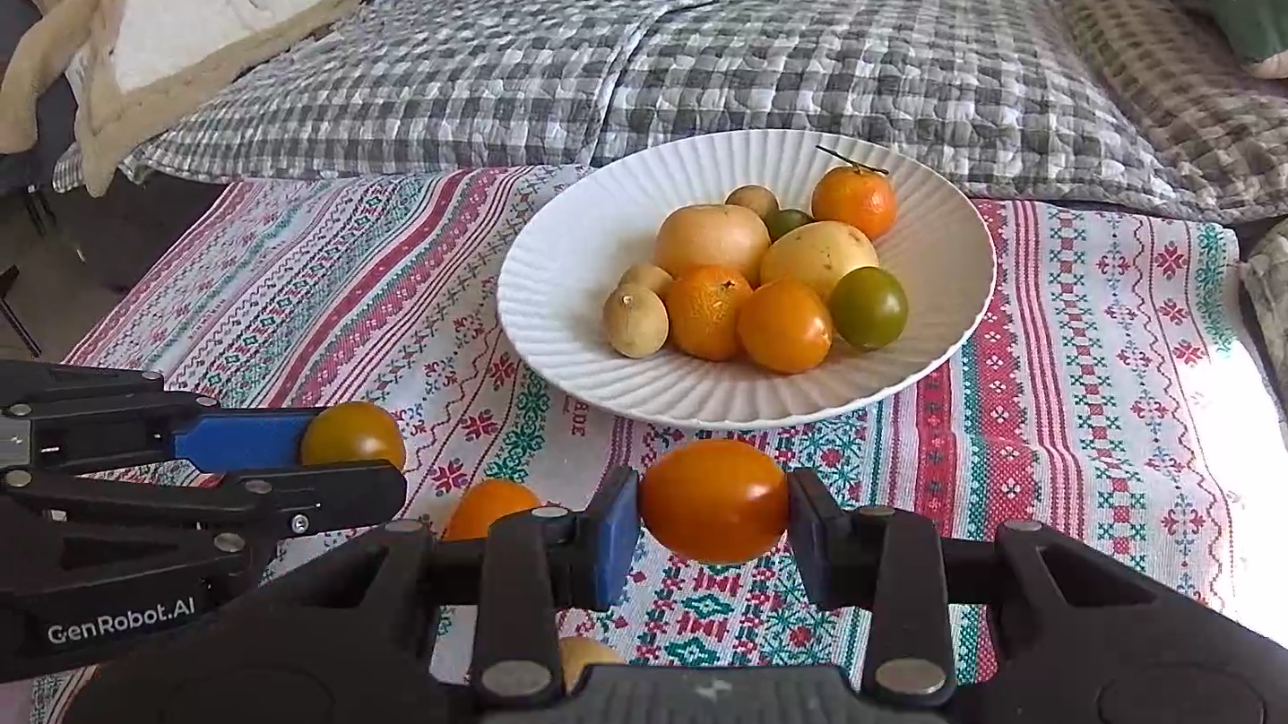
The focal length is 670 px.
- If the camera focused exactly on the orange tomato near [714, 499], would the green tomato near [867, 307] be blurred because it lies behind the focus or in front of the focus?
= behind the focus
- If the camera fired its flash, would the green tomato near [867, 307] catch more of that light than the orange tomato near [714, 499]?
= no
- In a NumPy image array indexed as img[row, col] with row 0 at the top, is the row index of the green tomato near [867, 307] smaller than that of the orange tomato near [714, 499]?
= yes
